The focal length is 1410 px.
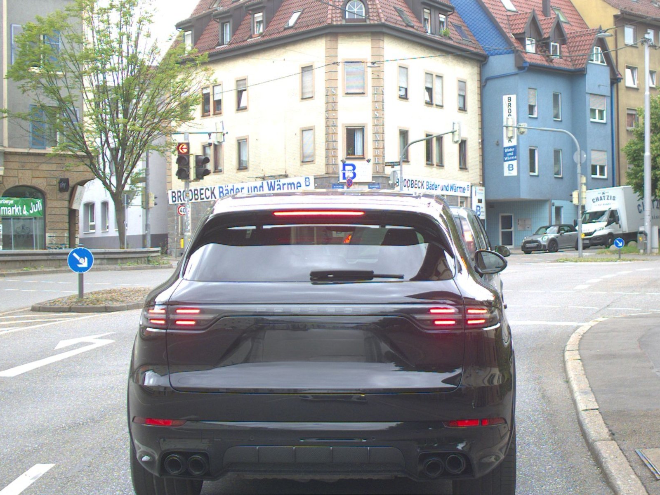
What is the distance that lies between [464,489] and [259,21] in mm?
71672

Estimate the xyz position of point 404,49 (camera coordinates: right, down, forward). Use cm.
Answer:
(374, -991, 7115)

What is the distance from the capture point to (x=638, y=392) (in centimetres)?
1119

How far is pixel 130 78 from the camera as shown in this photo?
55.3m

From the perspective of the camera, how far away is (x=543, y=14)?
7956cm

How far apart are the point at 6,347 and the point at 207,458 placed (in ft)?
32.7

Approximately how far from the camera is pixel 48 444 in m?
9.34

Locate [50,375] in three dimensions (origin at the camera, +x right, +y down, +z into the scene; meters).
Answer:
(-2.62, 1.20, 13.28)

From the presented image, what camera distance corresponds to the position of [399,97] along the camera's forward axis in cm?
7073

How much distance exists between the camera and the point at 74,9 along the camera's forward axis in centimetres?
5885

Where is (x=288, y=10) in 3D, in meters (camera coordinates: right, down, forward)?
(-2.20, -12.47, 74.82)

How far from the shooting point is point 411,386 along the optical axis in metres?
6.60

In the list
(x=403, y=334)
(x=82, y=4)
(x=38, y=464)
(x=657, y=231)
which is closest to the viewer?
(x=403, y=334)

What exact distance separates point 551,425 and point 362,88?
2392 inches

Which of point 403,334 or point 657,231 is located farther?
point 657,231

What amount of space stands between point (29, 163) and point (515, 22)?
32995 mm

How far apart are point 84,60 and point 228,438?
159 feet

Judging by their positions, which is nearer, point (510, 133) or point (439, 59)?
point (439, 59)

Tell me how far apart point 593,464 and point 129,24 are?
147 feet

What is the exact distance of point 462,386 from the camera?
257 inches

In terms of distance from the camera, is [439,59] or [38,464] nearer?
[38,464]

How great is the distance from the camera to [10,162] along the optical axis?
56.1 metres

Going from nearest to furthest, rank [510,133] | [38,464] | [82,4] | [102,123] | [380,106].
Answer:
[38,464], [82,4], [102,123], [380,106], [510,133]
